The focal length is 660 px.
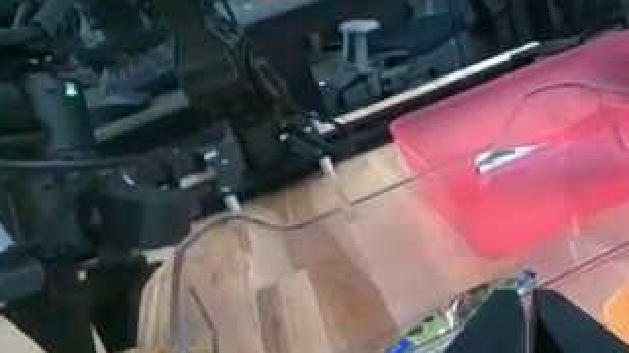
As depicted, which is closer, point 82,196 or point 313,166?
point 82,196

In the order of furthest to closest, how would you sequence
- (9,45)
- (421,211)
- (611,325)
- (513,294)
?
(421,211)
(9,45)
(611,325)
(513,294)

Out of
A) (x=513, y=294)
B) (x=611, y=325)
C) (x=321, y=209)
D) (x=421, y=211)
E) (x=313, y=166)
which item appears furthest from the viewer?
(x=313, y=166)

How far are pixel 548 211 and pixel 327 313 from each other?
17.1 centimetres

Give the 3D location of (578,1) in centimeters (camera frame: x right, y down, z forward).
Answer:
(132.7, -89.2, 319.3)

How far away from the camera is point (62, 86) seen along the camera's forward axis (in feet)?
1.509

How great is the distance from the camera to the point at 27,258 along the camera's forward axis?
0.428 m

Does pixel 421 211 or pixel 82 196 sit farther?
pixel 421 211

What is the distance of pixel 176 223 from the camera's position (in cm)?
46.8

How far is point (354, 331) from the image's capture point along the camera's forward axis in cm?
43.9

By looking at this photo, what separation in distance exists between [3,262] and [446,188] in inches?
10.90

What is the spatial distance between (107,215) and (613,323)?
31.3 centimetres

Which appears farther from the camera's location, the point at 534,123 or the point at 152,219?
the point at 534,123

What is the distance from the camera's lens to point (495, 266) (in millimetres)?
443

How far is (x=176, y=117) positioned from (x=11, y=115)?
2.273 feet

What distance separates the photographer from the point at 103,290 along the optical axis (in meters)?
0.491

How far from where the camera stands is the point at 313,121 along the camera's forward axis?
2.654ft

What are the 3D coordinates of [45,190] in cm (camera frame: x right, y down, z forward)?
(-15.4, 0.9, 43.1)

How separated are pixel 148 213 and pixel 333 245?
18.0 centimetres

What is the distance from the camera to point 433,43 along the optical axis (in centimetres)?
346.5

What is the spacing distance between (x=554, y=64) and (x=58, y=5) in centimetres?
40.2

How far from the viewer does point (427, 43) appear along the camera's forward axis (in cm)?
347.2

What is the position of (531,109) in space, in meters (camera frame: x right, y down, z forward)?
(0.204, -0.064, 0.602)
